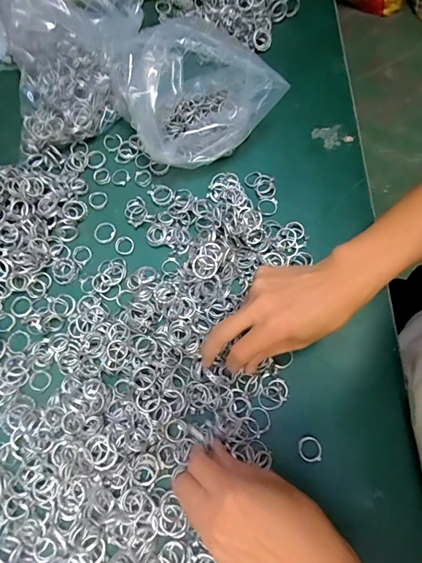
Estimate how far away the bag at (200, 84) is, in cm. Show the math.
Opposite edges: (119, 36), (242, 142)
Physical span ≈ 17.4 cm
Span in the image = √((242 - 119)² + (142 - 36)²) = 162 px
Focal length ≈ 380 px
Distance from the camera = focal length × physical span / span in the image = 380 × 17.4 / 162 = 40.8 cm
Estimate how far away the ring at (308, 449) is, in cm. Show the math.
Opposite edges: (310, 435), (310, 463)
Physical span ≈ 2.4 cm
Span in the image = 463 - 435 = 28 px
Distance from the camera = focal length × physical span / span in the image = 380 × 2.4 / 28 = 32.6 cm
